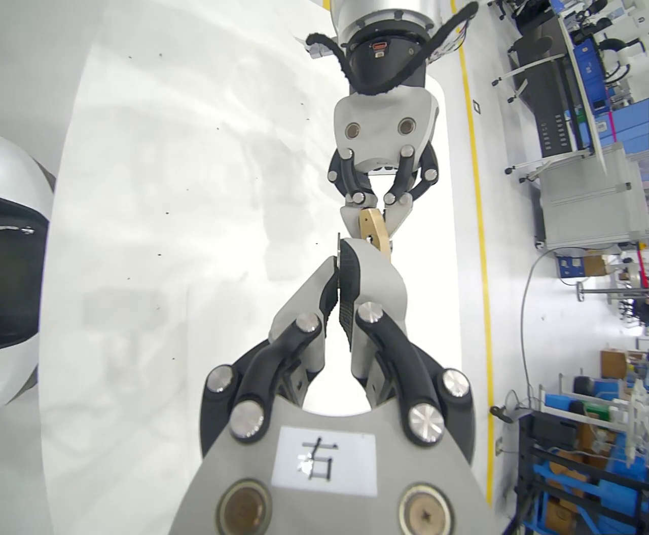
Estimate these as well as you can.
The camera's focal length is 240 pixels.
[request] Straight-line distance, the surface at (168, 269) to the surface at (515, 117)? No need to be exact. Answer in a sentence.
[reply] The distance from the surface at (168, 269) to the surface at (515, 117) is 13 ft.
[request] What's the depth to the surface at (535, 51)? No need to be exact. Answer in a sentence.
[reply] The distance from the camera to the surface at (535, 51) is 10 ft.
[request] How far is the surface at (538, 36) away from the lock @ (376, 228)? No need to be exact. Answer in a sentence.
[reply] The actual distance between the surface at (538, 36) and the lock @ (376, 228) is close to 16 ft.
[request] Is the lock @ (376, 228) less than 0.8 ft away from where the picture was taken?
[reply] Yes
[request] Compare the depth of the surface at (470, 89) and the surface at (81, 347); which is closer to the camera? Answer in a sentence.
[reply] Between the surface at (81, 347) and the surface at (470, 89), the nearer to the camera turns out to be the surface at (81, 347).
